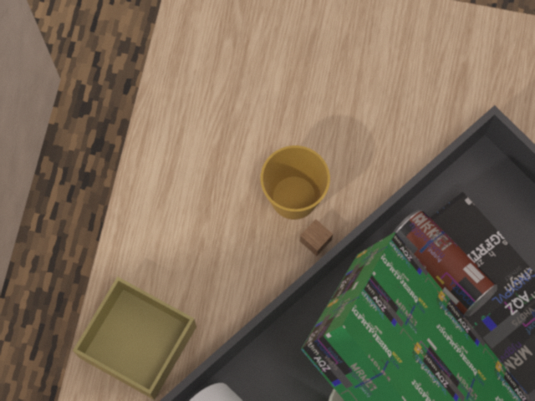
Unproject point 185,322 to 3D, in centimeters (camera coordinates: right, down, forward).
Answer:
(-10.1, 14.9, 147.5)

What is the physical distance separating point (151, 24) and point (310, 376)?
1013 mm

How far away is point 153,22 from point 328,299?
0.953 metres

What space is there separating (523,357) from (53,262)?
0.980 m

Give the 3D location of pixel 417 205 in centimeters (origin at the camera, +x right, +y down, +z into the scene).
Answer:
(19.0, 0.6, 153.0)

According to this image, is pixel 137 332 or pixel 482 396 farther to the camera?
pixel 137 332

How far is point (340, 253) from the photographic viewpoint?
1454 mm

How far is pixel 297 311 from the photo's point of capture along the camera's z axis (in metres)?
1.490

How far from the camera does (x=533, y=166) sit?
150.3 cm

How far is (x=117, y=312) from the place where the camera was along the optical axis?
1490 millimetres

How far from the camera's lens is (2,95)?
6.260ft

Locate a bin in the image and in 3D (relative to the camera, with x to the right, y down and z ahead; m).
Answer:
(135, 337), at (-0.161, 0.169, 1.481)

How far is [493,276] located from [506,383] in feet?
0.568

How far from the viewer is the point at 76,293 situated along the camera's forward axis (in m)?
2.122

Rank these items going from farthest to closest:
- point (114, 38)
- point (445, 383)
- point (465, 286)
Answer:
point (114, 38) > point (465, 286) > point (445, 383)

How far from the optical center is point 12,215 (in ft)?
6.899

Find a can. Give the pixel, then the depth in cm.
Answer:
(446, 263), 142.4 cm

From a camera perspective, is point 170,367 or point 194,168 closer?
point 170,367

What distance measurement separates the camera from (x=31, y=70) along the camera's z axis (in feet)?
6.691
